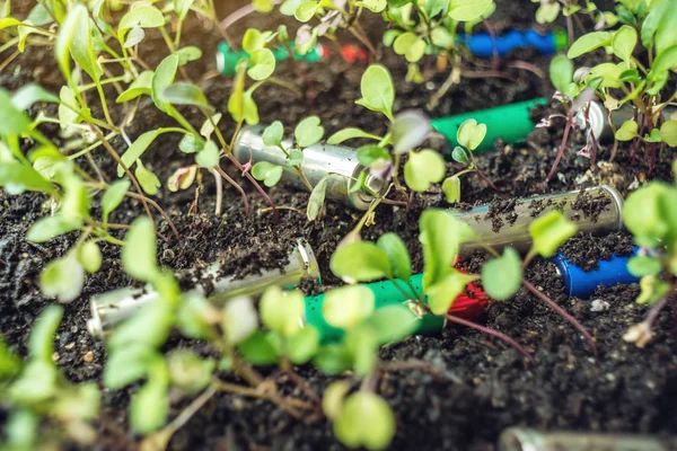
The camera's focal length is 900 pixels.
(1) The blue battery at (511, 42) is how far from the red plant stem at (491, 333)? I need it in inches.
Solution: 5.1 in
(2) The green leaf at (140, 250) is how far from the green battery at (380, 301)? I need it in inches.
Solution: 2.8 in
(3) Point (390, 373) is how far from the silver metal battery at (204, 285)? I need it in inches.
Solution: 1.9 in
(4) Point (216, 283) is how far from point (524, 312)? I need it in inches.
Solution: 2.7 in
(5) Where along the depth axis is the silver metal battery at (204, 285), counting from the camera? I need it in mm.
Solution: 195 mm
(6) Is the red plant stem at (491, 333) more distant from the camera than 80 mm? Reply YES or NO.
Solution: YES
